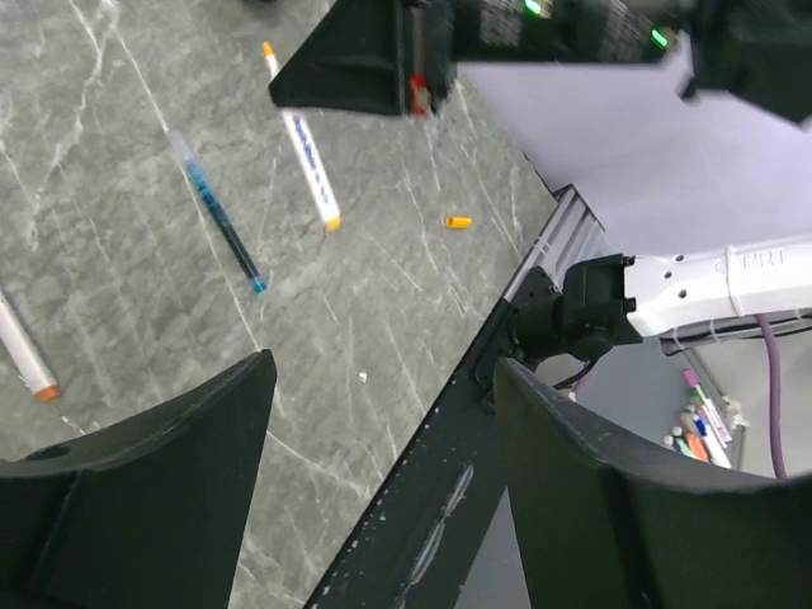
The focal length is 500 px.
(1) Viewing this photo the right way up, on which side of the white pen seen at x=32, y=368 does the blue pen seen at x=179, y=142 appear: right or left?
Solution: Right.
(2) For someone standing in front of the camera and facing it, is the blue pen seen at x=179, y=142 to their left or right?
Solution: Right.
(3) If a horizontal line swept down the image from its top edge, which would it touch first, the blue pen seen at x=179, y=142 or the white pen seen at x=32, y=368?
Solution: The blue pen.
(4) If a vertical line through the gripper splits the frame and I delete the piece lacking the white pen seen at x=32, y=368, is it the left or right piece that gets deleted?
Solution: Right.
